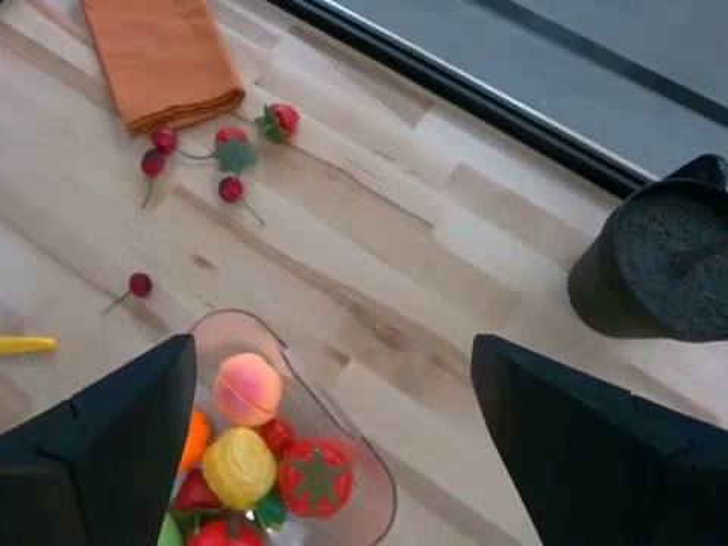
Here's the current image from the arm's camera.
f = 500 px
* **the small red toy strawberry at (278, 122) depth value:** 45.6 cm
* **lateral and vertical fingertip move to the lemon at (237, 460):** 5.5 cm to the left, then 18.6 cm down
* **wrist-cam TCP alignment to the small red toy strawberry at (278, 122):** 3.3 cm to the left, then 2.4 cm up
* **end effector advance needed to reach the lemon at (237, 460):** 17.6 cm
